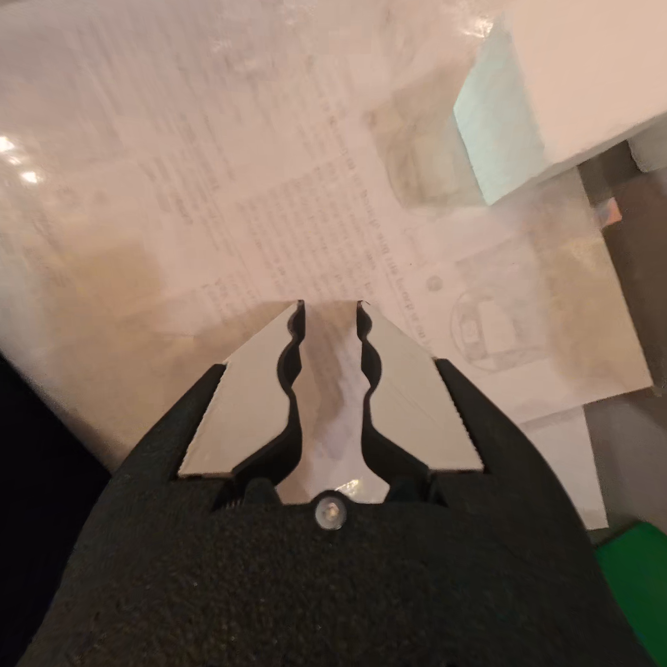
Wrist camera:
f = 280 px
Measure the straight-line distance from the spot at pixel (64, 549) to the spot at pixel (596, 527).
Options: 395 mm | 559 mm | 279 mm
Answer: 279 mm
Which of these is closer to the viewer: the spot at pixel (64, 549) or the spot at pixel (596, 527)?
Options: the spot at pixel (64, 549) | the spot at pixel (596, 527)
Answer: the spot at pixel (64, 549)
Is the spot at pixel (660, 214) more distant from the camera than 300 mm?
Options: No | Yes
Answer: No
